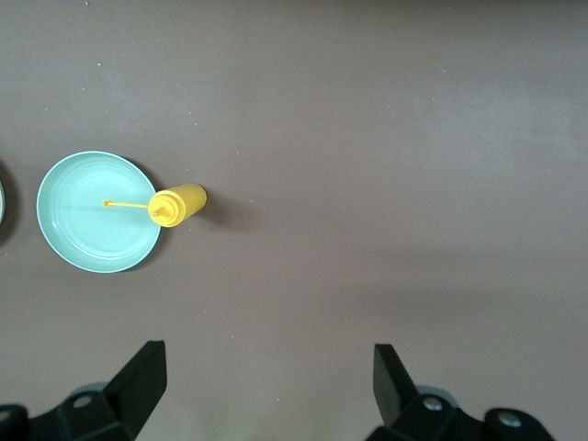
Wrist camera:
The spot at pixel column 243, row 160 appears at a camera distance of 0.582 m.
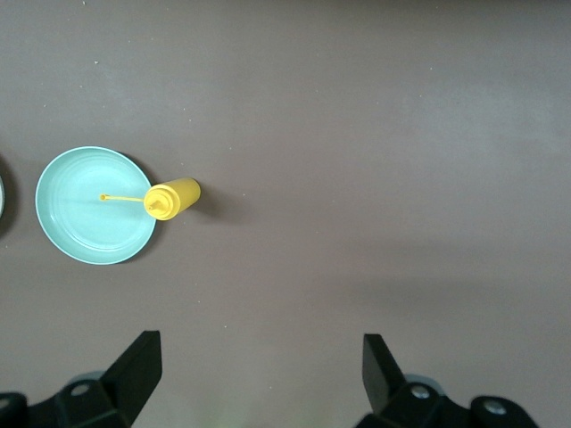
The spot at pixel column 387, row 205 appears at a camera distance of 0.602 m.
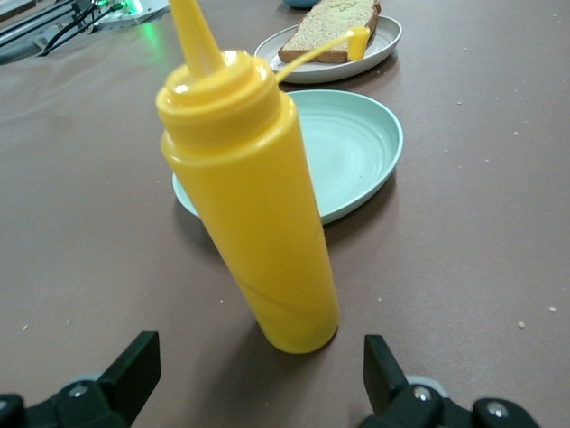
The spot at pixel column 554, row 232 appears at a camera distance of 0.217 m.
